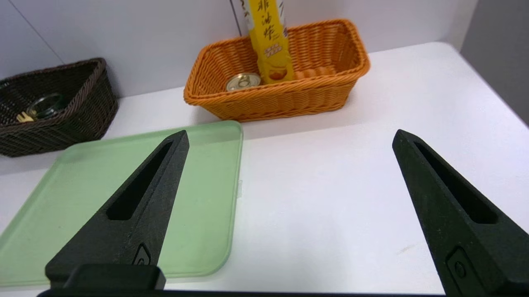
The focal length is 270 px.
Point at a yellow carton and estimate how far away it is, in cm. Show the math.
Pixel: (259, 17)
Endpoints: (252, 42), (287, 37)
Apparent size = sqrt((287 - 252)**2 + (42 - 37)**2) = 35 px
Physical size ~ 5.6 cm
Depth = focal length * physical size / apparent size = 270 * 5.6 / 35 = 43.2 cm
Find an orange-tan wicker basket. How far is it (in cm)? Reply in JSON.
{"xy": [327, 50], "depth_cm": 51.9}
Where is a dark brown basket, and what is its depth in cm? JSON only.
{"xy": [43, 83], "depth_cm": 60.5}
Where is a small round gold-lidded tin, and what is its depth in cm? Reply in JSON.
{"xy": [246, 79], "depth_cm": 52.1}
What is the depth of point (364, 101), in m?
0.462
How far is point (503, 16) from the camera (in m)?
0.497
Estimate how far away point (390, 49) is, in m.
0.549
